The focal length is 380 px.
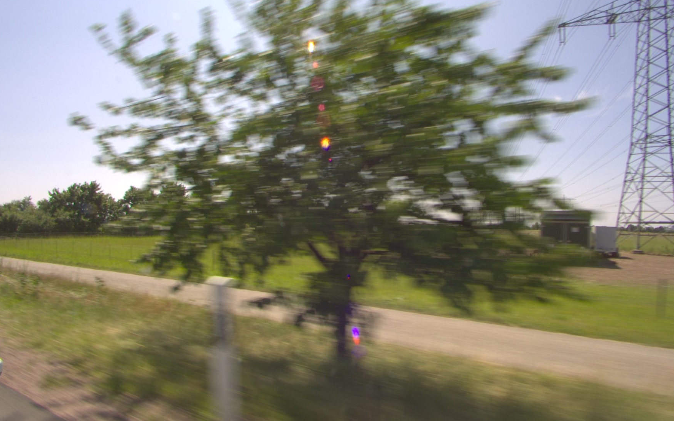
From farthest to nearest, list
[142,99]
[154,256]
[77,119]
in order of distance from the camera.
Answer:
[154,256] > [142,99] > [77,119]

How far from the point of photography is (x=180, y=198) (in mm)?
5858

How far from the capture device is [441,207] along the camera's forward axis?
5294 millimetres

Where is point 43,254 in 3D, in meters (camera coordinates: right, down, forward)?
(-21.78, 3.11, 27.84)

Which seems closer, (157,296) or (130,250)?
(157,296)

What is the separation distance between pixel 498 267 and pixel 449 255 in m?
0.86

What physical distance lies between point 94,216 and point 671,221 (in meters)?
68.6

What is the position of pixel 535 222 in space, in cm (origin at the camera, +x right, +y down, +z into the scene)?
(317, 19, 601)

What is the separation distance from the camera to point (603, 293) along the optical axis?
570 inches

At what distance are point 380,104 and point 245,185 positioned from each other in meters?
1.92

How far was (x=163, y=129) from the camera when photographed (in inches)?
193

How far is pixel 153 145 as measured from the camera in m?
4.80

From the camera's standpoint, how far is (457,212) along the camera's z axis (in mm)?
5416

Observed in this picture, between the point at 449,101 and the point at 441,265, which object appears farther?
the point at 441,265

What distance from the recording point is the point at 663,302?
12525mm

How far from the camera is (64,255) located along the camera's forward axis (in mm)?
26354

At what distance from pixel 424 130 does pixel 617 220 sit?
4603cm

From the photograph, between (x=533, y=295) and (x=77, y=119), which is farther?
(x=533, y=295)

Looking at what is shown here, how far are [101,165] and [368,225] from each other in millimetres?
3576

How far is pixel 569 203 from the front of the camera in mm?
5051

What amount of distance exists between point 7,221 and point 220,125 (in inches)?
2111

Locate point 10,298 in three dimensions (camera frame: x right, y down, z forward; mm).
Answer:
(-6644, 1732, 7637)

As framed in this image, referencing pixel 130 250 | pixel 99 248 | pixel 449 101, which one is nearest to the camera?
pixel 449 101
